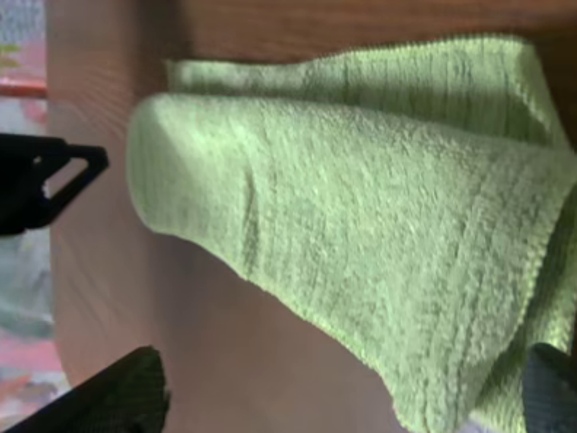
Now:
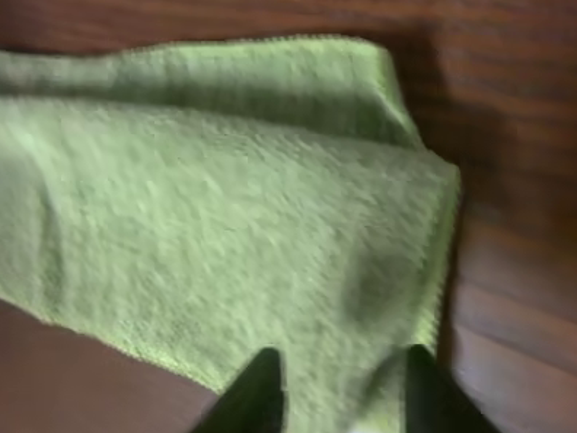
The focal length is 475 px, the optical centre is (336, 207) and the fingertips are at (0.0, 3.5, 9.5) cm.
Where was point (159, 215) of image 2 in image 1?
[328, 198]
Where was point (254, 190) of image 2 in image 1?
[398, 180]
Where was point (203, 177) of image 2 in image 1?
[360, 166]
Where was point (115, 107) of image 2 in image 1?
[301, 105]
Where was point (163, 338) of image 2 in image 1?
[323, 305]
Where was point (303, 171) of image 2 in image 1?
[438, 164]
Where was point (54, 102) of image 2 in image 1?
[260, 102]
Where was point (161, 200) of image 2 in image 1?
[329, 185]
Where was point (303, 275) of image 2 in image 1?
[430, 261]
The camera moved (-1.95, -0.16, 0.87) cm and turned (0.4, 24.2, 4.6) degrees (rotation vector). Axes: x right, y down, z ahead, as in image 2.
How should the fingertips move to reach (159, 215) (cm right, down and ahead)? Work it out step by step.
Match in image 1: (328, 198)
Lens distortion: small
With the camera's turn undone = (328, 198) rotated by (-0.4, -24.2, -4.6) degrees = (112, 210)
Disparity in x = 112 - 159 = -47 px
Pixels from centre = 112 - 336 = -224 px
Depth = (focal length * move right - pixels from centre * move ahead) / disparity = (475 * (-1.95) - (-224) * 0.87) / (-47) = (-926.25 - (-194.88)) / (-47) = -731.37 / (-47) = 15.6 cm
Right of the camera = (x - centre x) * depth / focal length = (159 - 336) * 15.6 / 475 = -5.8 cm
Down from the camera = (y - centre y) * depth / focal length = (215 - 207) * 15.6 / 475 = 0.3 cm
Offset = (right, down, depth) - fingertips = (-5.8, 0.3, 15.6) - (0.0, 3.5, 9.5) = (-5.8, -3.2, 6.1) cm
Between the fingers? no
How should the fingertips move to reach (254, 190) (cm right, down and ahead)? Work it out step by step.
Match in image 1: (398, 180)
Lens distortion: small
With the camera's turn undone = (398, 180) rotated by (-0.4, -24.2, -4.6) degrees = (191, 186)
Disparity in x = 191 - 254 = -63 px
Pixels from centre = 191 - 336 = -145 px
Depth = (focal length * move right - pixels from centre * move ahead) / disparity = (475 * (-1.95) - (-145) * 0.87) / (-63) = (-926.25 - (-126.15)) / (-63) = -800.1 / (-63) = 12.7 cm
Right of the camera = (x - centre x) * depth / focal length = (254 - 336) * 12.7 / 475 = -2.2 cm
Down from the camera = (y - centre y) * depth / focal length = (190 - 207) * 12.7 / 475 = -0.5 cm
Offset = (right, down, depth) - fingertips = (-2.2, -0.5, 12.7) - (0.0, 3.5, 9.5) = (-2.2, -4.0, 3.2) cm
Between the fingers? no
